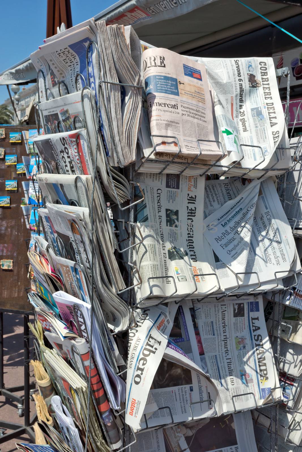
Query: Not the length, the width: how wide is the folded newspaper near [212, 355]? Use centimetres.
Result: 34 cm
